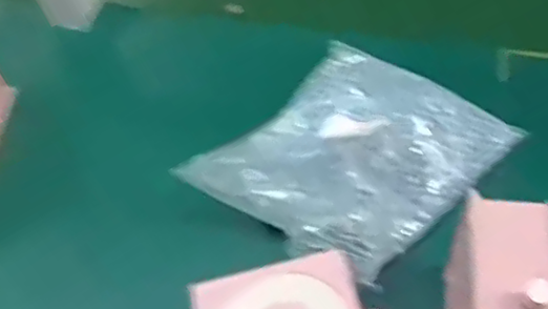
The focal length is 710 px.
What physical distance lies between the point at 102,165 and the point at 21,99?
10.4cm

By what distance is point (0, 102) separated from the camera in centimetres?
65.7

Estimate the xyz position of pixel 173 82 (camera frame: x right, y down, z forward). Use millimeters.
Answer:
(-89, -67, 673)

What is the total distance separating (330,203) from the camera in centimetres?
54.4

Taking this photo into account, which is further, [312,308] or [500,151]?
[500,151]

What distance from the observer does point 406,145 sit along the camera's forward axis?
0.554m

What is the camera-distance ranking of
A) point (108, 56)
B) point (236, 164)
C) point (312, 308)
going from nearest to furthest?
1. point (312, 308)
2. point (236, 164)
3. point (108, 56)

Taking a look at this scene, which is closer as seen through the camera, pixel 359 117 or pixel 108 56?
pixel 359 117

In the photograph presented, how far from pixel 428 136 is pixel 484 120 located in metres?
0.063

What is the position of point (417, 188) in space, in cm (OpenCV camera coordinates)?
(11.3, 2.7, 55.1)

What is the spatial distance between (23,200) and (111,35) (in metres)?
0.177

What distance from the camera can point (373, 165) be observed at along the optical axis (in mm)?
550

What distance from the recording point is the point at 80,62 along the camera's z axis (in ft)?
2.258

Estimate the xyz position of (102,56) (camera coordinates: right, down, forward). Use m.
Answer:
(-0.155, -0.092, 0.692)

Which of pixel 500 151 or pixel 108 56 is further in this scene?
pixel 108 56

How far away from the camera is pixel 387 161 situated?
55.3 cm

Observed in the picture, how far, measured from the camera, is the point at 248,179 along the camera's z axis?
21.64 inches

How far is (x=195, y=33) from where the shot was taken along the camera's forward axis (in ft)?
2.310

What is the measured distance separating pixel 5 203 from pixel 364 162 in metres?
0.294

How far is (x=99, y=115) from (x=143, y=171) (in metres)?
0.068

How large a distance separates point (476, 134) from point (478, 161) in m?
0.024

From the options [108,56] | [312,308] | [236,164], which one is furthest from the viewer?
[108,56]

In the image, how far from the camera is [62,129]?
648 millimetres
